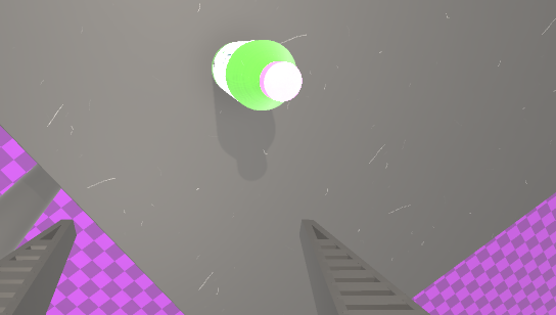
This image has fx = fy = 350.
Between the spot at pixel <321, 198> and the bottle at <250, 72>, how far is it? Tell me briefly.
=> Close to 0.288 m.
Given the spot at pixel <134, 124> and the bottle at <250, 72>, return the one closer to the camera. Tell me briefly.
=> The bottle at <250, 72>.
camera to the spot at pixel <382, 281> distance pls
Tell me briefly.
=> About 0.124 m from the camera.
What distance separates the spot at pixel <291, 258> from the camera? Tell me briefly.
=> 0.547 m from the camera.
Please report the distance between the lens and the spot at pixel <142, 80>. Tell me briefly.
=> It's about 0.407 m away.
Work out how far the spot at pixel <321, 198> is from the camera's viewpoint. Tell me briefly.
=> Depth: 0.532 m.
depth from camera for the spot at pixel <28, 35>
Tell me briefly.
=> 0.353 m or so.
